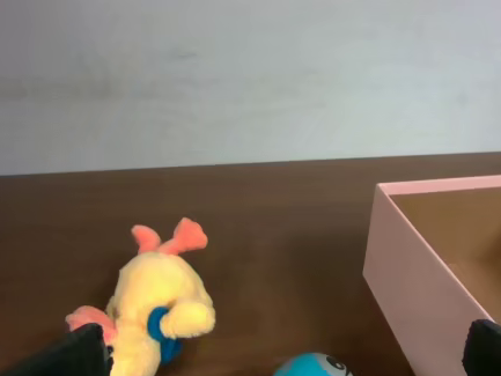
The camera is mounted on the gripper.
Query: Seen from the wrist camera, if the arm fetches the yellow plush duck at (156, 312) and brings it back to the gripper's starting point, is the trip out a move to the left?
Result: yes
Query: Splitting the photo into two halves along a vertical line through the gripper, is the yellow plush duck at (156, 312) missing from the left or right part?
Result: right
